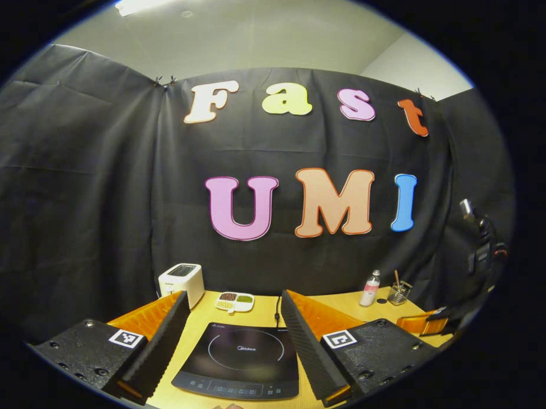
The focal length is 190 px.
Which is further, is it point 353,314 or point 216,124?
point 216,124

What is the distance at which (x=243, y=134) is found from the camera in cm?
78.0

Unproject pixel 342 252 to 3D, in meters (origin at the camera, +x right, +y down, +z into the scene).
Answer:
(0.312, 0.235, 0.767)

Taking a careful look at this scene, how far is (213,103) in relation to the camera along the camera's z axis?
0.805 meters

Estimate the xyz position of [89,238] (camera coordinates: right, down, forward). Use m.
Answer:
(-0.658, 0.144, 0.428)

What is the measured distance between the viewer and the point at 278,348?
0.369 m

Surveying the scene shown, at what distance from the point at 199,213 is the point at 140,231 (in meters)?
0.299

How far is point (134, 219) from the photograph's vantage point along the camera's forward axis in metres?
0.655

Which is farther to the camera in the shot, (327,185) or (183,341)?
(327,185)

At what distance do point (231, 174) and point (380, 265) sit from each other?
2.818ft

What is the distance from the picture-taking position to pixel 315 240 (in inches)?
29.90

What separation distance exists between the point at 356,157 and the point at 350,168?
0.221 ft

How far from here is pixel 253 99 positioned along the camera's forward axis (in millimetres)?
791

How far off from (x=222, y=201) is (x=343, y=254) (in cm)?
59.3

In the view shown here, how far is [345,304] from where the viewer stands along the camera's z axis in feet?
2.225

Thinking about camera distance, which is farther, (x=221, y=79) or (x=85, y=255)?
(x=221, y=79)

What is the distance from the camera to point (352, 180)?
74.7cm
